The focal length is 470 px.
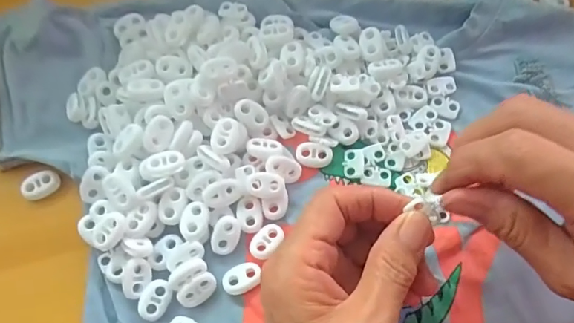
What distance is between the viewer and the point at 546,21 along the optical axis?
1.040ft

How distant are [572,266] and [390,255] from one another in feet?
0.248

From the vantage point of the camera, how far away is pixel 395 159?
291mm

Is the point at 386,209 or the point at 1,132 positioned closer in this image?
the point at 386,209

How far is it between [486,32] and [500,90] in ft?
0.140

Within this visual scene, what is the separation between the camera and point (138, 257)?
0.881 ft

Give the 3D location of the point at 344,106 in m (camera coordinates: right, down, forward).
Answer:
(0.036, -0.034, 0.293)

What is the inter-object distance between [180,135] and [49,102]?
0.313 ft

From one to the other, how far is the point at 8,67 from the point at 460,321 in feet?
1.068

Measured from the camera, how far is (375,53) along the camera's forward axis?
1.005 feet

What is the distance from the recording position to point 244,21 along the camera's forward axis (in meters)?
0.322

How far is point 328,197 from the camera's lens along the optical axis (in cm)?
21.9

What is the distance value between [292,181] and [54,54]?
0.593 feet

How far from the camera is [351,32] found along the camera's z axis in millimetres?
315

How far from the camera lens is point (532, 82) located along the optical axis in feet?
0.993

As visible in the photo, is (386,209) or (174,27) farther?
(174,27)

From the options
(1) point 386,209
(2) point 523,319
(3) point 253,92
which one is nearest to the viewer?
(1) point 386,209

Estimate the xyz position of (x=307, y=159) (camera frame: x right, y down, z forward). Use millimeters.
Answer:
(13, -1, 291)

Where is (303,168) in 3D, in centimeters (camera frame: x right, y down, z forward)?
(1.0, 0.4, 29.3)

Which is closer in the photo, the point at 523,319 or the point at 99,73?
the point at 523,319

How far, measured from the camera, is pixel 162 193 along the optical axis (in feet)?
0.922

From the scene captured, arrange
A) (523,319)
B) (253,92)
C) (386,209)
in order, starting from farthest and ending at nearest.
1. (253,92)
2. (523,319)
3. (386,209)

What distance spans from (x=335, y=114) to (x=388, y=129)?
0.115ft
